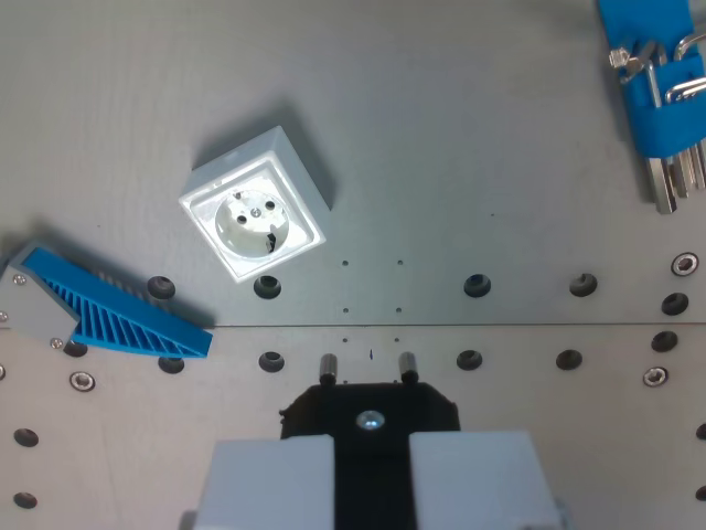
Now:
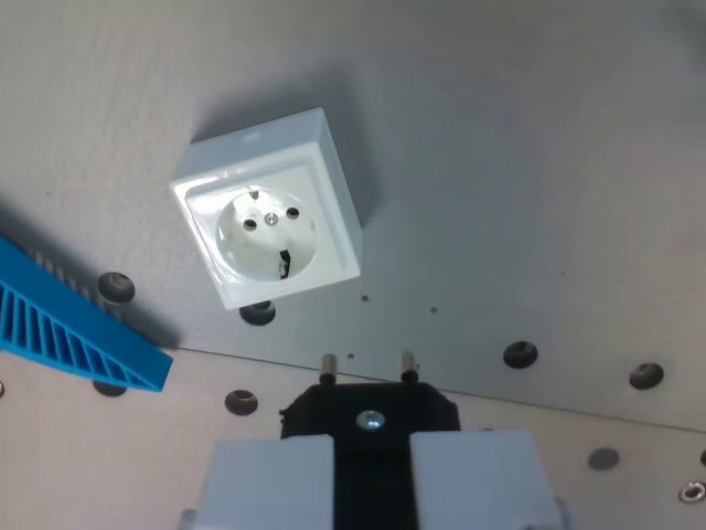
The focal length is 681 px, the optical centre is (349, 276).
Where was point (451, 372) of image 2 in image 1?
[427, 309]
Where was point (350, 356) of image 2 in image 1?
[345, 310]
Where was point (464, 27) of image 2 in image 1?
[368, 47]
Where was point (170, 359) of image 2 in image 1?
[210, 335]
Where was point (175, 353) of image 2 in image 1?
[214, 331]
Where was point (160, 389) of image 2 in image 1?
[205, 355]
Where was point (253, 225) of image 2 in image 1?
[244, 219]
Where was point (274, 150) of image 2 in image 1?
[245, 162]
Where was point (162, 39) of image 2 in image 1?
[157, 100]
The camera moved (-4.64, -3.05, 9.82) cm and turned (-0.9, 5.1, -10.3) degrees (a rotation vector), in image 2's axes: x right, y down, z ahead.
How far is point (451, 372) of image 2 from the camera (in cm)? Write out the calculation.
In image 1: (427, 309)
Lens distortion: small
Corrected for the turn = (427, 309) rotated by (0.9, -5.1, 10.3) degrees = (360, 306)
Disparity in x = 360 - 451 = -91 px
Pixels from centre = 360 - 349 = 11 px
Depth = (focal length * move right - pixels from centre * move ahead) / disparity = (681 * (-4.64) - 11 * 9.82) / (-91) = (-3159.84 - 108.02) / (-91) = -3267.86 / (-91) = 35.9 cm
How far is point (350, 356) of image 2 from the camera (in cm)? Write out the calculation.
In image 1: (345, 310)
Lens distortion: small
Corrected for the turn = (345, 310) rotated by (0.9, -5.1, 10.3) degrees = (279, 293)
Disparity in x = 279 - 350 = -71 px
Pixels from centre = 279 - 349 = -70 px
Depth = (focal length * move right - pixels from centre * move ahead) / disparity = (681 * (-4.64) - (-70) * 9.82) / (-71) = (-3159.84 - (-687.4)) / (-71) = -2472.44 / (-71) = 34.8 cm
